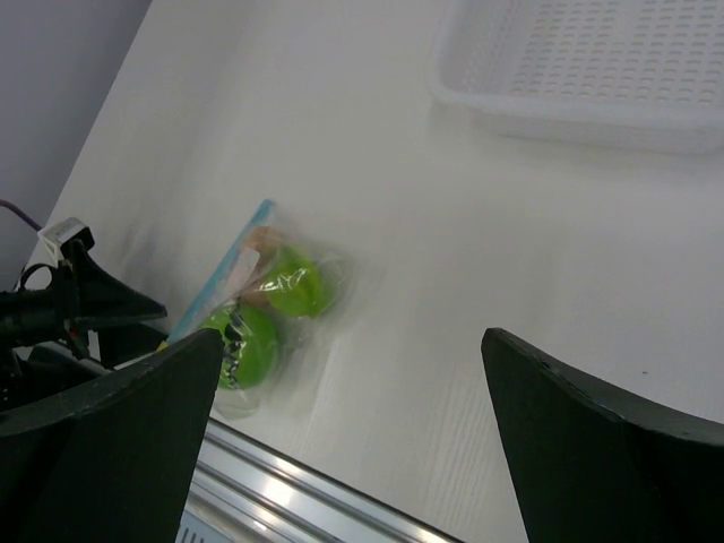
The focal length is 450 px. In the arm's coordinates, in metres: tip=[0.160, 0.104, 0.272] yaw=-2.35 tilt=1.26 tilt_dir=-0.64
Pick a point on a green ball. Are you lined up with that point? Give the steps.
Green ball: at (247, 330)
Spot straight below the gripper: (477, 400)
Error right in the picture ≈ -0.200 m
Error up in the picture ≈ 0.066 m
Picture right, in the arm's axes = (cos(yaw), sin(yaw)) = (cos(-2.35), sin(-2.35)) = (-0.703, -0.711)
Picture up, in the arm's axes = (-sin(yaw), cos(yaw)) = (0.711, -0.703)
Move = error right · picture right + error up · picture up = -0.200 · (-0.703, -0.711) + 0.066 · (0.711, -0.703) = (0.188, 0.096) m
New position = tip + move = (0.160, 0.104) + (0.188, 0.096) = (0.348, 0.200) m
Distance to move = √(0.188² + 0.096²) = 0.211 m
Lined up (within 0.02 m)? 0.211 ≥ 0.02, so no
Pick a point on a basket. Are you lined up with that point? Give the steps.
Basket: at (604, 72)
Spot straight below the gripper: (477, 400)
Error right in the picture ≈ 0.148 m
Error up in the picture ≈ 0.290 m
Picture right, in the arm's axes = (cos(yaw), sin(yaw)) = (cos(-2.35), sin(-2.35)) = (-0.703, -0.711)
Picture up, in the arm's axes = (-sin(yaw), cos(yaw)) = (0.711, -0.703)
Move = error right · picture right + error up · picture up = 0.148 · (-0.703, -0.711) + 0.290 · (0.711, -0.703) = (0.102, -0.309) m
New position = tip + move = (0.160, 0.104) + (0.102, -0.309) = (0.262, -0.205) m
Distance to move = √(0.102² + (-0.309)²) = 0.325 m
Lined up (within 0.02 m)? 0.325 ≥ 0.02, so no
